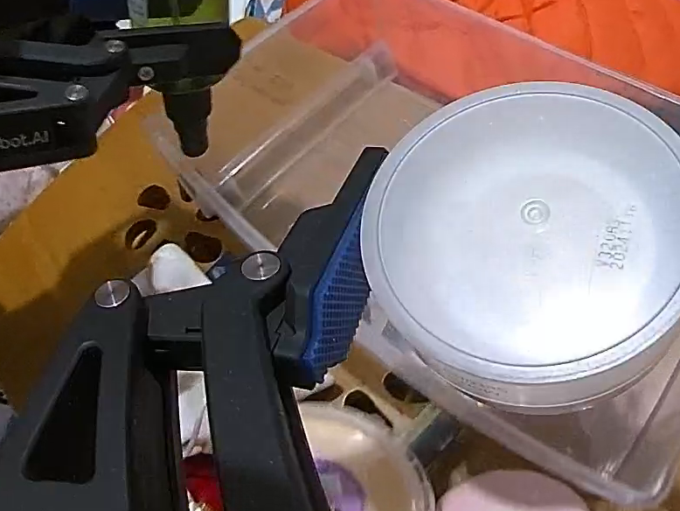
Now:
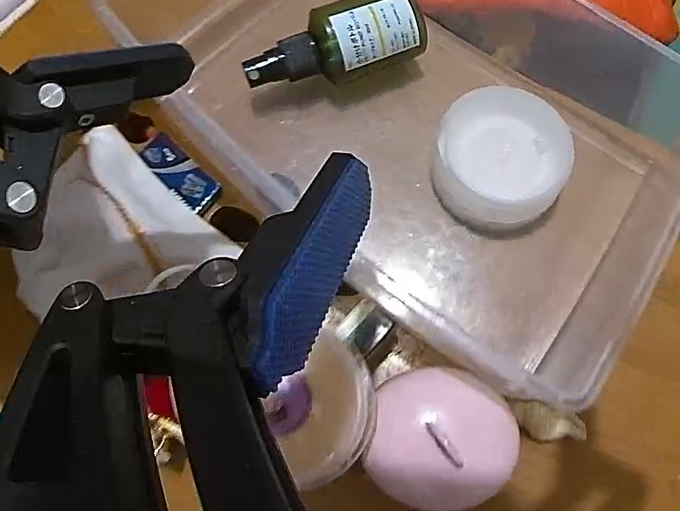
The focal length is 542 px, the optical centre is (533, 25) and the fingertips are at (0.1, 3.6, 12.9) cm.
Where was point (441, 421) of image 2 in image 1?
out of view
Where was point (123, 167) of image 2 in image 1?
[187, 280]
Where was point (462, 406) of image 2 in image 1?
[533, 509]
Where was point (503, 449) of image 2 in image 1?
out of view
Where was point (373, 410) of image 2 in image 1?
out of view
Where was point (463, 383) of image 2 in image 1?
[535, 485]
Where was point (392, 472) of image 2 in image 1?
out of view
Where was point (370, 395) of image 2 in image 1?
[430, 500]
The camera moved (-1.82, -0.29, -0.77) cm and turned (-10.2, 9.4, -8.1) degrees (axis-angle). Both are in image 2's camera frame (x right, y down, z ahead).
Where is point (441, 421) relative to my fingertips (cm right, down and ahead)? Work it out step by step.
Same point in image 1: out of view, so can't triangulate
Estimated depth ≈ 15.1 cm
Right of the camera ≈ -3.3 cm
Down from the camera ≈ 13.9 cm
From the fingertips = (right, down, depth) − fingertips = (-3.3, 13.9, 15.1) − (0.1, 3.6, 12.9) = (-3.4, 10.3, 2.2) cm
Would the fingertips close on that exact spot? no
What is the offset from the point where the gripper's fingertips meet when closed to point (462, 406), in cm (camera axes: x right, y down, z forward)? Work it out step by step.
Same point in image 1: (533, 509)
Lens distortion: large, but it has little effect on this depth
Corrected for the turn = (533, 509) rotated by (10.2, -9.4, 8.1) degrees = (394, 356)
Disparity in x = 394 − 462 = -68 px
Pixels from centre = 394 − 533 = -139 px
Depth = (focal length × move right − pixels from centre × move ahead) ÷ disparity = (542 × (-1.82) − (-139) × (-0.77)) ÷ (-68) = (-986.44 − 107.03) ÷ (-68) = -1093.47 ÷ (-68) = 16.1 cm
Right of the camera ≈ -2.6 cm
Down from the camera ≈ 13.9 cm
From the fingertips = (right, down, depth) − fingertips = (-2.6, 13.9, 16.1) − (0.1, 3.6, 12.9) = (-2.7, 10.3, 3.2) cm
Would the fingertips close on that exact spot? no
